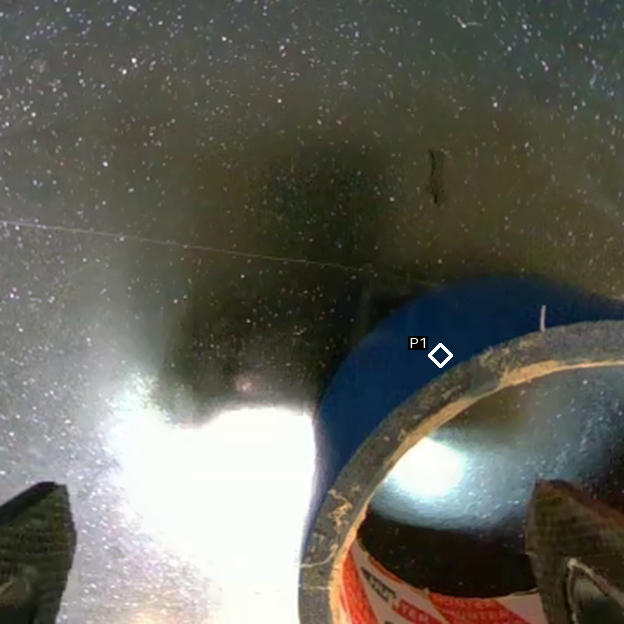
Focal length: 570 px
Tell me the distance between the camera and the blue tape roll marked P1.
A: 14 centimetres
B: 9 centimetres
B: 9 centimetres
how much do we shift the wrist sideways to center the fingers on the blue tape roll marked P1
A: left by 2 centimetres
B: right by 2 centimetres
B: right by 2 centimetres
